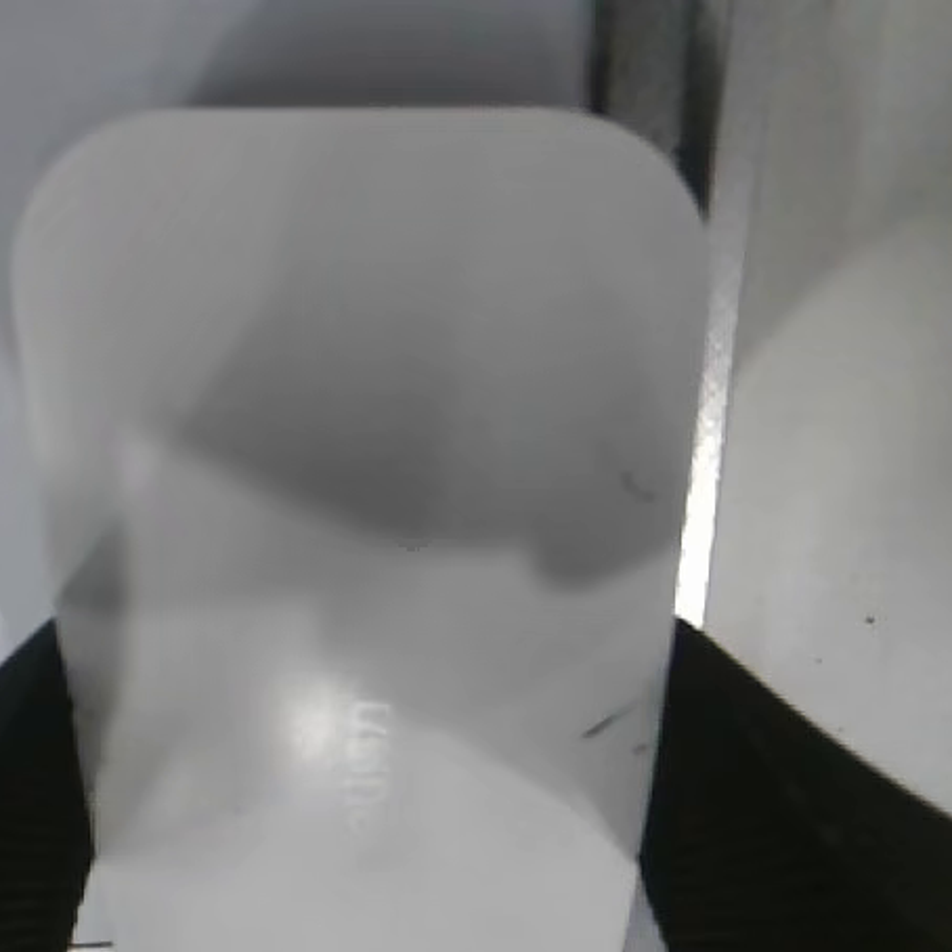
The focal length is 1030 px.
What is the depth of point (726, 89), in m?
0.120
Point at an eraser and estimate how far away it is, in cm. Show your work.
Pixel: (357, 546)
Edges: (53, 557), (674, 557)
Size in pixels = 674 - 53 = 621 px
Actual size ≈ 6.0 cm
Distance = focal length · actual size / size in pixels = 1030 · 6.0 / 621 = 10.0 cm
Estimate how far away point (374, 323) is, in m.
0.094
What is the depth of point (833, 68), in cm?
11.9
